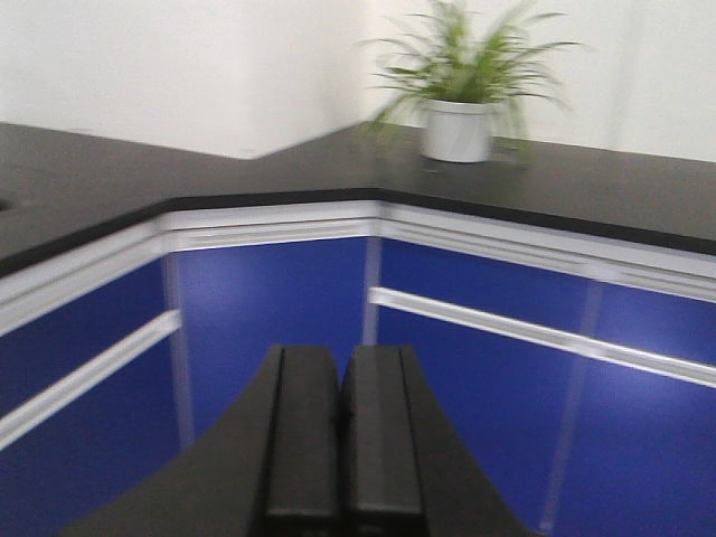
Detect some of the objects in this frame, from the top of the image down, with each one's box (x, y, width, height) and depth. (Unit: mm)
green potted plant: [371, 0, 204, 162], 1192 mm
blue cabinet: [173, 238, 194, 197], 985 mm
blue cabinet: [0, 261, 164, 155], 729 mm
blue cabinet: [379, 309, 194, 220], 1067 mm
blue cabinet: [0, 339, 179, 198], 858 mm
blue cabinet: [554, 361, 162, 176], 1008 mm

